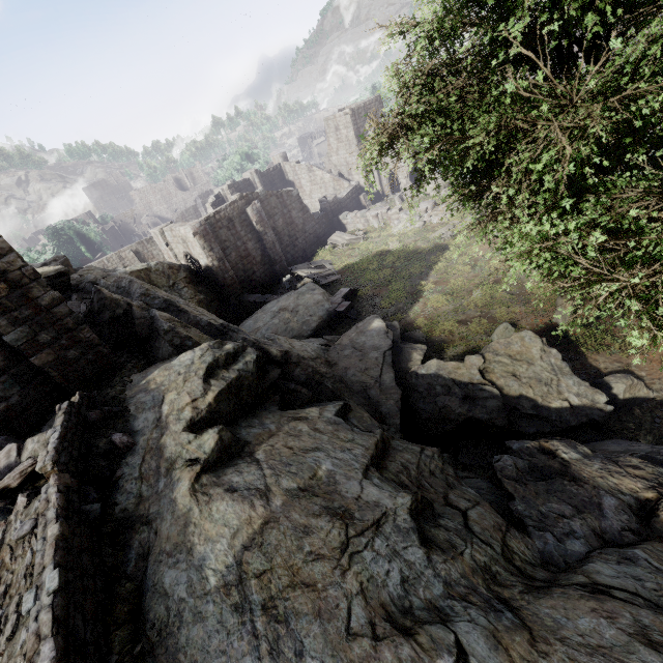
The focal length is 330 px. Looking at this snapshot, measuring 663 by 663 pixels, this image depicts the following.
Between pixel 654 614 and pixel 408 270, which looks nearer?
pixel 654 614

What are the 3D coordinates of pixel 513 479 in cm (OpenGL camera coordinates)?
(305, -248, -556)

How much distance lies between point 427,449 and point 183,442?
4377 mm

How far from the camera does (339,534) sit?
3.88m

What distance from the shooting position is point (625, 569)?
375cm

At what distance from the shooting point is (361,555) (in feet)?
12.1

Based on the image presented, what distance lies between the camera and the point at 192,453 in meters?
5.73

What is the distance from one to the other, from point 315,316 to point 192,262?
1331 cm

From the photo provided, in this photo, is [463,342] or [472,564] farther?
[463,342]

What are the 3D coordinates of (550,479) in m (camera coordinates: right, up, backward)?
(3.64, -2.45, -5.50)

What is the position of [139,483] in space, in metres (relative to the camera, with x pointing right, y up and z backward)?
(-3.25, -2.56, -5.60)

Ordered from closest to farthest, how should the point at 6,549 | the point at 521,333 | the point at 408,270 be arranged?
the point at 6,549
the point at 521,333
the point at 408,270

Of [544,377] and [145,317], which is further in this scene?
[145,317]

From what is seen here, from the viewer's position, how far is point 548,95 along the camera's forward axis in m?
5.13

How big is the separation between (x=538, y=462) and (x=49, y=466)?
319 inches

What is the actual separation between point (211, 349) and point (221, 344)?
497mm

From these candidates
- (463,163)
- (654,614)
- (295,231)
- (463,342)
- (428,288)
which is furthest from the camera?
(295,231)

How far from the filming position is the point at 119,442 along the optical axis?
6.25 m

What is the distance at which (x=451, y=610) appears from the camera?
332cm

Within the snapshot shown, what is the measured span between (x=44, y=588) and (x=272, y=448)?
3213 millimetres

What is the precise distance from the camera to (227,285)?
81.6 feet

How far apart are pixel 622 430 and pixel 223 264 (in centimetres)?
2332

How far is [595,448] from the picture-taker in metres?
7.20
